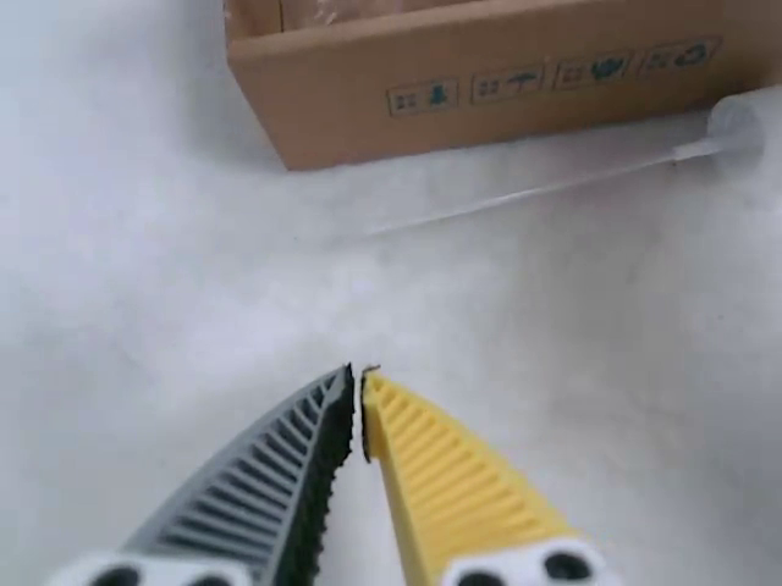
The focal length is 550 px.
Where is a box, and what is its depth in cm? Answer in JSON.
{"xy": [489, 66], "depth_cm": 17.3}
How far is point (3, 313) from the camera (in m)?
0.22
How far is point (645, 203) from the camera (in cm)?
20.8
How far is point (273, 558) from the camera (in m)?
0.08
